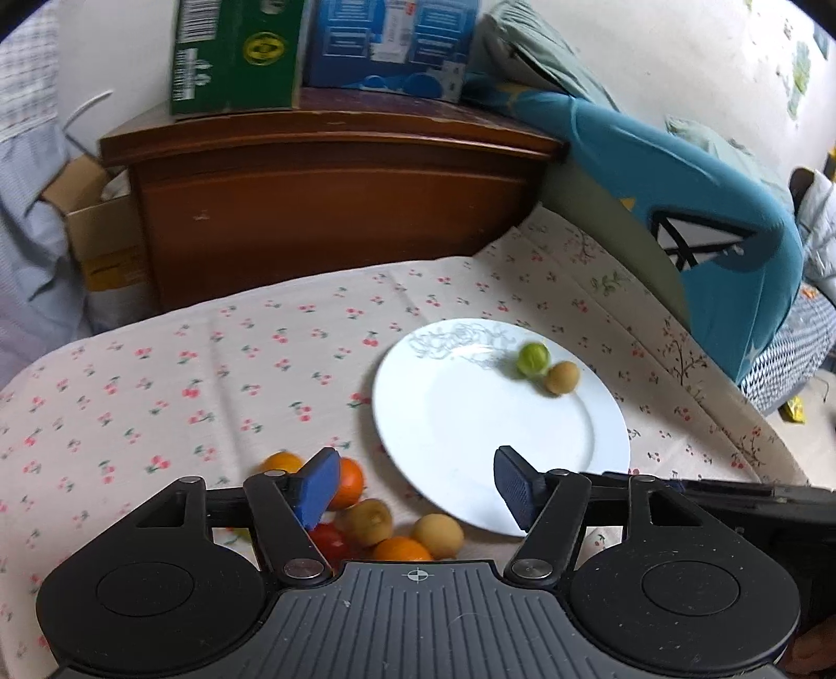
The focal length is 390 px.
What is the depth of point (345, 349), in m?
0.320
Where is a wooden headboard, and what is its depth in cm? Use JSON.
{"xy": [349, 180], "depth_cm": 35.5}
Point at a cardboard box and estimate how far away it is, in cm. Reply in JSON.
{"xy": [379, 46], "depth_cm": 43.6}
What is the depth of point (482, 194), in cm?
42.1
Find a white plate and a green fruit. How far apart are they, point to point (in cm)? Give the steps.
White plate: pixel (451, 397), depth ≈ 29.9 cm
Green fruit: pixel (532, 359), depth ≈ 32.5 cm
Offset across the image ≈ 7.8 cm
Depth offset = 32.5 - 29.9 = 2.6 cm
Straight-line distance = √(offset across the image² + depth offset²) = √(7.8² + 2.6²) = 8.2 cm
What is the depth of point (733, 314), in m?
0.253
